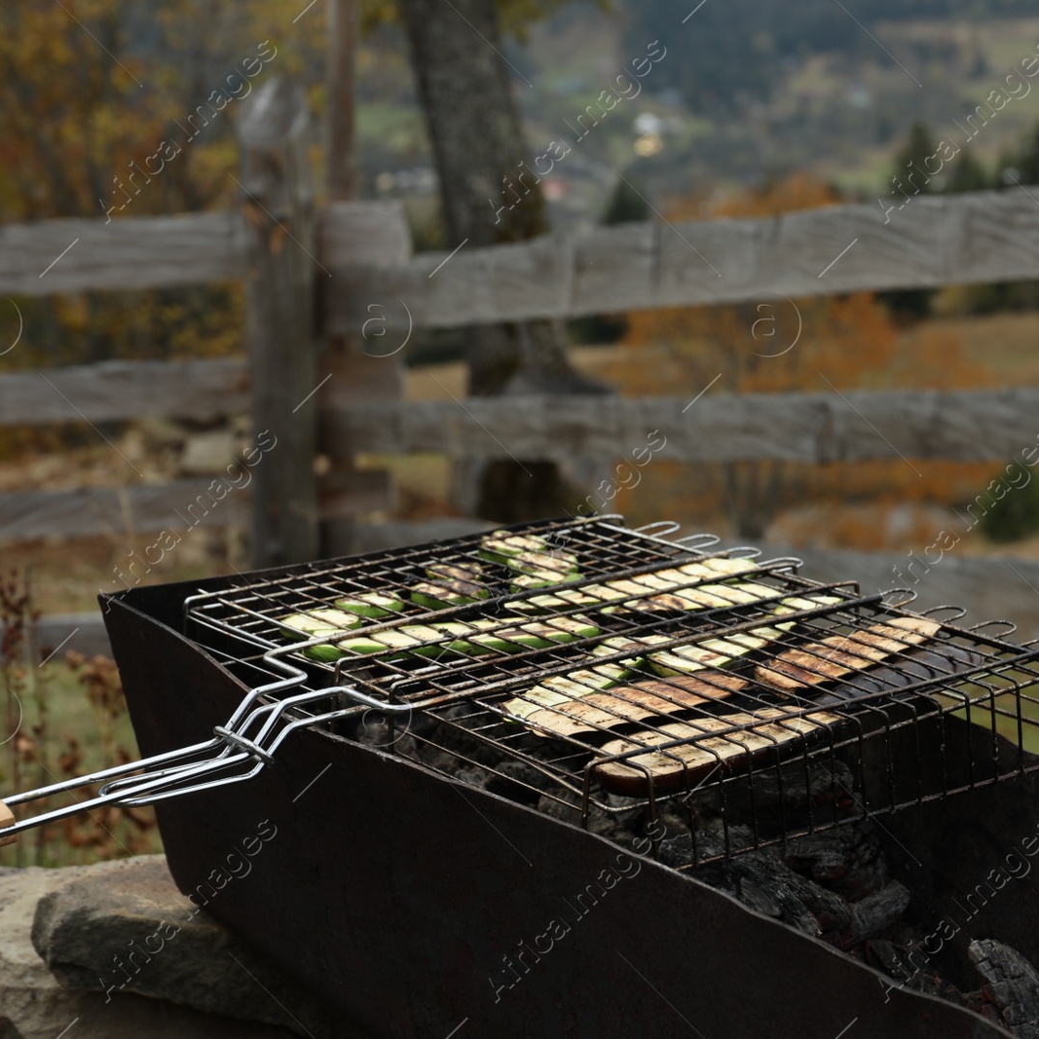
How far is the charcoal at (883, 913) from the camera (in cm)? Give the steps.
Edge pixels: (851, 926), (909, 893)
Real size ~ 10.6 cm
Size in the image = sqrt((909 - 851)**2 + (926 - 893)**2) = 67 px
Focal length ~ 1290 px
Depth = focal length * real size / size in the image = 1290 * 10.6 / 67 = 204.1 cm
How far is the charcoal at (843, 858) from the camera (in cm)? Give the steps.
Edge pixels: (787, 864), (878, 839)
Real size ~ 15.1 cm
Size in the image = sqrt((878 - 787)**2 + (864 - 839)**2) = 94 px
Depth = focal length * real size / size in the image = 1290 * 15.1 / 94 = 207.2 cm
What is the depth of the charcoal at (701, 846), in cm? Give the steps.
Edge pixels: (657, 857), (753, 833)
Real size ~ 14.6 cm
Size in the image = sqrt((753 - 657)**2 + (857 - 833)**2) = 99 px
Depth = focal length * real size / size in the image = 1290 * 14.6 / 99 = 190.2 cm
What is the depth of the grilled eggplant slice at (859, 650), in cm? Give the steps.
Edge pixels: (758, 682), (938, 624)
Real size ~ 31.2 cm
Size in the image = sqrt((938 - 758)**2 + (682 - 624)**2) = 189 px
Depth = focal length * real size / size in the image = 1290 * 31.2 / 189 = 213.0 cm
